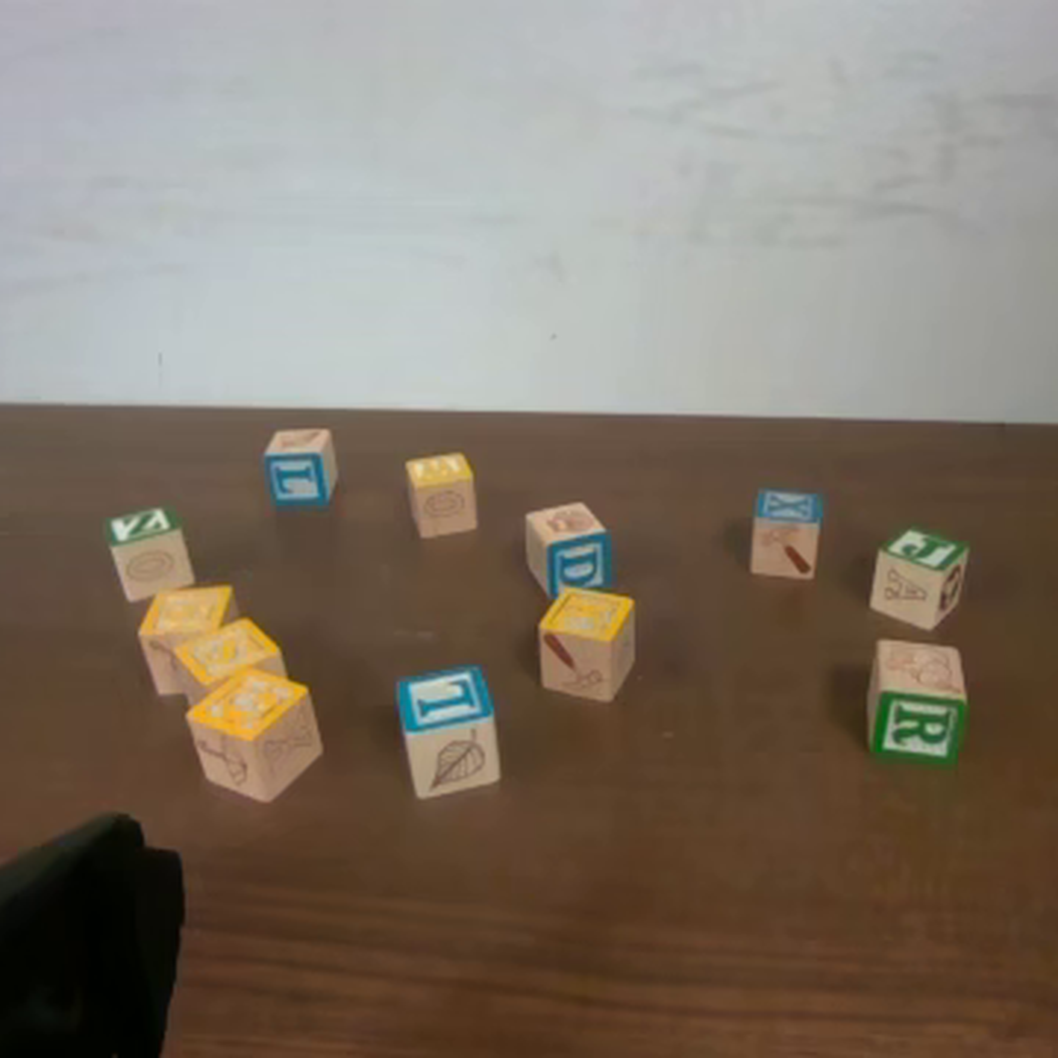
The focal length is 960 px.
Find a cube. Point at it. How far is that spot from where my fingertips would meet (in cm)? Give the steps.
Where the fingertips would meet: pixel (618, 876), depth ≈ 9.5 cm
Cube: pixel (254, 718), depth ≈ 32.8 cm
Forward = object depth - fingertip depth = 32.8 - 9.5 = 23.3 cm
Right of the fingertips ≈ -12.6 cm
Down from the fingertips ≈ 3.1 cm
Total distance = sqrt(forward^2 + right^2 + down^2) = sqrt(23.3^2 + (-12.6)^2 + 3.1^2) = 26.7 cm
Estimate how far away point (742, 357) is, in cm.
61.2
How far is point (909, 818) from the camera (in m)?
0.33
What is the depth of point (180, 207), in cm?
58.2
